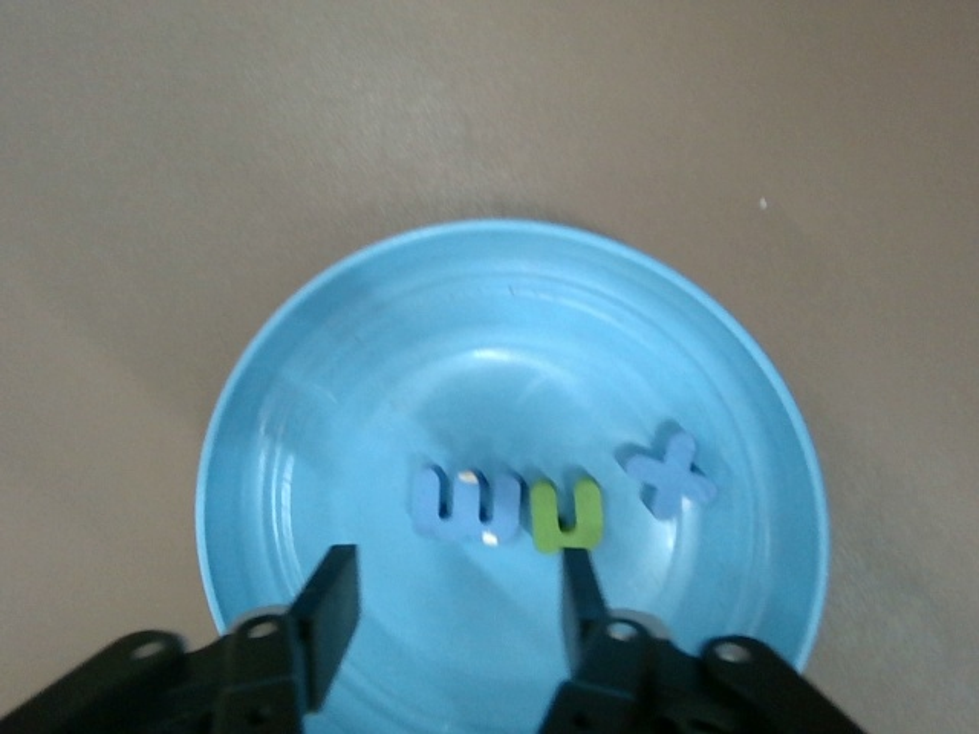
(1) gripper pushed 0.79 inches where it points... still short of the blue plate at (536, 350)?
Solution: Yes
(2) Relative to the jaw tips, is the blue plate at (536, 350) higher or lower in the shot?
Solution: Higher
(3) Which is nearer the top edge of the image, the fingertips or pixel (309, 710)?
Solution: The fingertips
